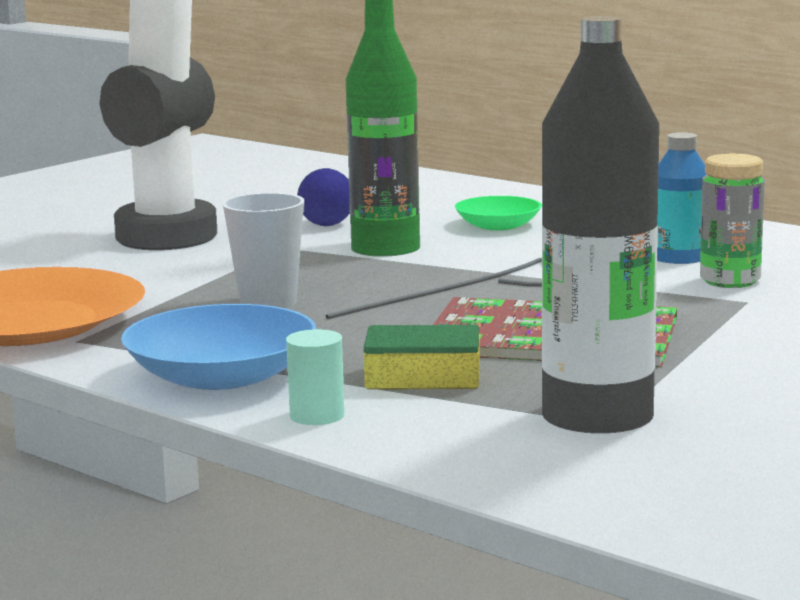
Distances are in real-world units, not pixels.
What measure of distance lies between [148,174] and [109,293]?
0.803 ft

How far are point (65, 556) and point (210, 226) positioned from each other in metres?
1.44

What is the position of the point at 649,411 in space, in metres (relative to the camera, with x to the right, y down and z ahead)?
(0.194, 0.087, 1.318)

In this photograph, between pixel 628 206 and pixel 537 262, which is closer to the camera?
pixel 628 206

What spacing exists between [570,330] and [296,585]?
1825 mm

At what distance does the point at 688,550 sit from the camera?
43.26 inches

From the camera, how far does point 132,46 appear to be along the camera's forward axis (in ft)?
6.01

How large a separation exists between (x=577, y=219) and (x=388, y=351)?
0.22 metres

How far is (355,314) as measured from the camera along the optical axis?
1616 mm

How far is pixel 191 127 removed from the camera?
1885mm

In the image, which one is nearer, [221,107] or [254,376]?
[254,376]

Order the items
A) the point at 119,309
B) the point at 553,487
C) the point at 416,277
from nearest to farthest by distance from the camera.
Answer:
the point at 553,487
the point at 119,309
the point at 416,277

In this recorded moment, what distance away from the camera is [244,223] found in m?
1.60

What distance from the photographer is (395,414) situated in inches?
53.29

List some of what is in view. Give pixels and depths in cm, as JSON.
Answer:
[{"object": "bottle", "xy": [680, 201], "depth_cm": 174.2}, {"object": "bowl", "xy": [498, 211], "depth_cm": 196.7}]

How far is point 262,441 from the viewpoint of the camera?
130.4 centimetres

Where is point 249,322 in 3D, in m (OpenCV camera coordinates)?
(-0.134, 0.020, 1.513)

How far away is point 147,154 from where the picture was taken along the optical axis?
1.86 metres
